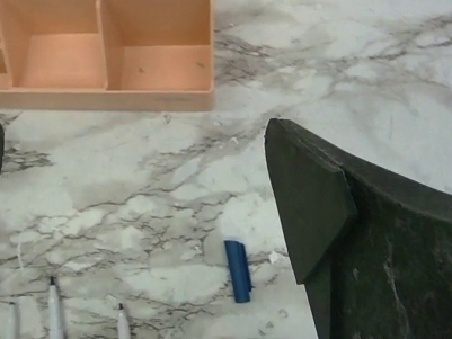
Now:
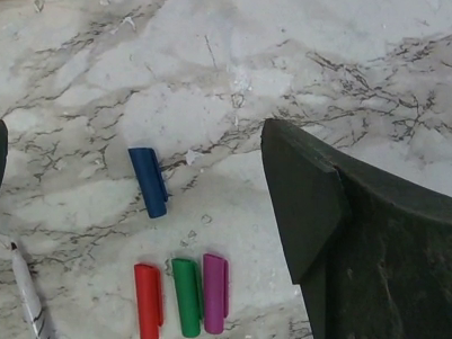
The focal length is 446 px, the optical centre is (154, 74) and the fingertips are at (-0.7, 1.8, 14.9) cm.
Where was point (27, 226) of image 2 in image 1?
[133, 293]
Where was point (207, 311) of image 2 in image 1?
out of view
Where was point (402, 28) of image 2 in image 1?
out of view
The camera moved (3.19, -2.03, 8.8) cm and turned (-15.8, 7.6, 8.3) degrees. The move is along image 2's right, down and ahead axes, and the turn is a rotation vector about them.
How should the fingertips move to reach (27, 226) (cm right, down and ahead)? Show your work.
Match in image 1: (133, 293)
Lens distortion: small
With the camera's turn undone = (133, 293) rotated by (15.8, -7.6, -8.3) degrees = (98, 162)
Disparity in x = 98 − 27 = 71 px
Pixels from centre = 98 − 154 = -56 px
Depth = (focal length × move right − pixels from centre × move ahead) ÷ disparity = (446 × 3.19 − (-56) × 8.8) ÷ 71 = (1422.74 − (-492.8)) ÷ 71 = 1915.54 ÷ 71 = 27.0 cm
Right of the camera = (x − centre x) × depth ÷ focal length = (27 − 154) × 27.0 ÷ 446 = -7.7 cm
Down from the camera = (y − centre y) × depth ÷ focal length = (226 − 74) × 27.0 ÷ 446 = 9.2 cm
Offset = (right, down, depth) − fingertips = (-7.7, 9.2, 27.0) − (-0.7, 1.8, 14.9) = (-7.0, 7.4, 12.1) cm
If I closed now, would that point be between the fingertips? no
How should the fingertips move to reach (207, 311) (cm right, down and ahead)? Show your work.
Match in image 1: out of view, so can't triangulate
Depth ≈ 24.5 cm
Right of the camera ≈ 3.0 cm
Down from the camera ≈ 13.2 cm
Offset = (right, down, depth) − fingertips = (3.0, 13.2, 24.5) − (-0.7, 1.8, 14.9) = (3.7, 11.4, 9.6) cm
If I closed now, would that point be between the fingertips? no
